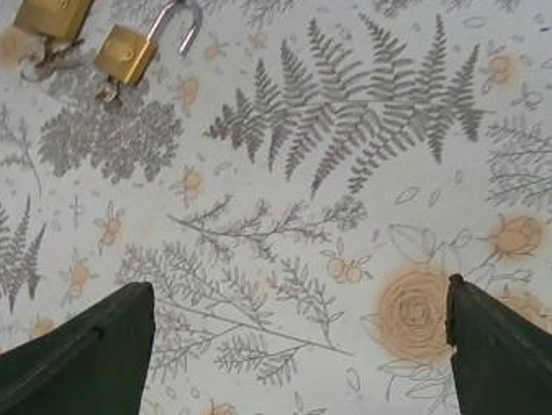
The brass padlock seen at column 125, row 56 sits 29.9 cm from the gripper's fingertips.
